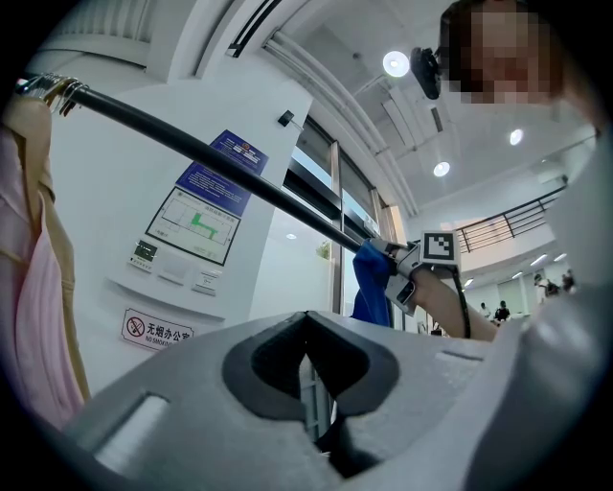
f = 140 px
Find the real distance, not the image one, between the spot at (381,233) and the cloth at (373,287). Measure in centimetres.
315.8
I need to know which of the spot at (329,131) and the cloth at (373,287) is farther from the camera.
spot at (329,131)
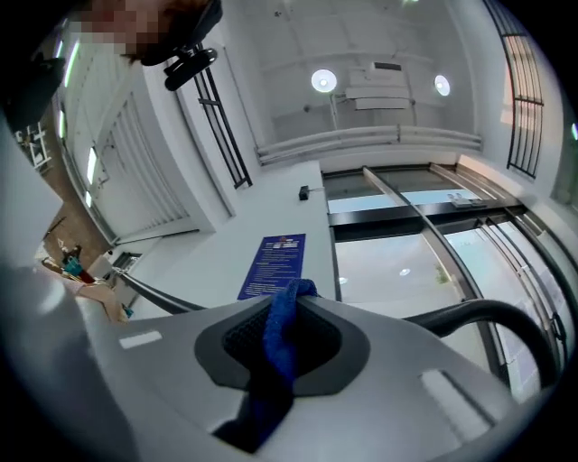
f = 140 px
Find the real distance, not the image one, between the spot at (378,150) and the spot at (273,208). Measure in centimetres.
271.0
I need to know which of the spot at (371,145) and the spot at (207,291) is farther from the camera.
spot at (371,145)
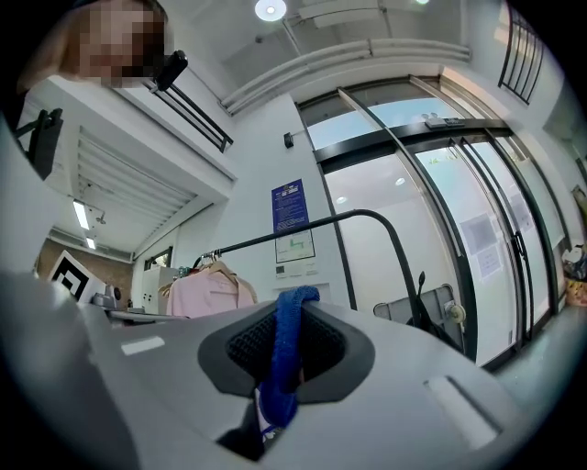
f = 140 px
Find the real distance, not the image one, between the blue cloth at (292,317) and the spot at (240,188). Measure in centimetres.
159.3
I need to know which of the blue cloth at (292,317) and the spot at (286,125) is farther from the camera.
spot at (286,125)
